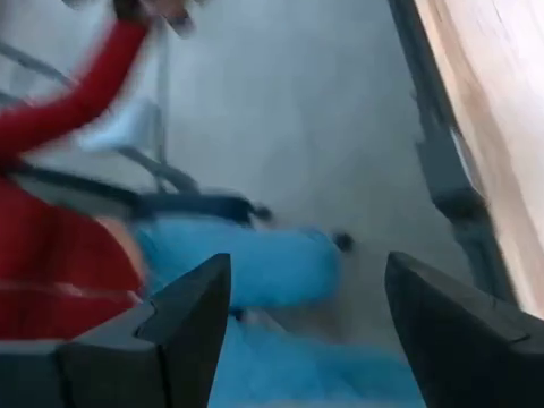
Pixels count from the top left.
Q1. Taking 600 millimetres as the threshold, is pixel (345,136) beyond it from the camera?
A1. Yep

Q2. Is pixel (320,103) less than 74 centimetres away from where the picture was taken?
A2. Nope

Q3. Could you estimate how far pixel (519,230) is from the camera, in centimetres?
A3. 23.4 centimetres

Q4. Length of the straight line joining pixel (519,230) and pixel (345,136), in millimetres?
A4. 887 millimetres

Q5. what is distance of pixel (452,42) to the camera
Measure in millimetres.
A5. 294 millimetres

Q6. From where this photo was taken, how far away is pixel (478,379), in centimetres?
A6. 6.5 centimetres

